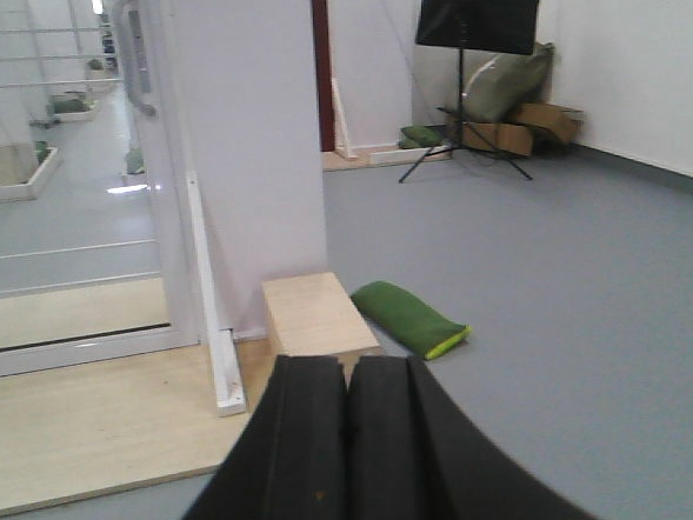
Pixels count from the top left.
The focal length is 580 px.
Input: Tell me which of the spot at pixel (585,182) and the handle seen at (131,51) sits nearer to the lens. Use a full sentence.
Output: When the spot at pixel (585,182) and the handle seen at (131,51) are compared by distance to the camera, the closer is the handle seen at (131,51).
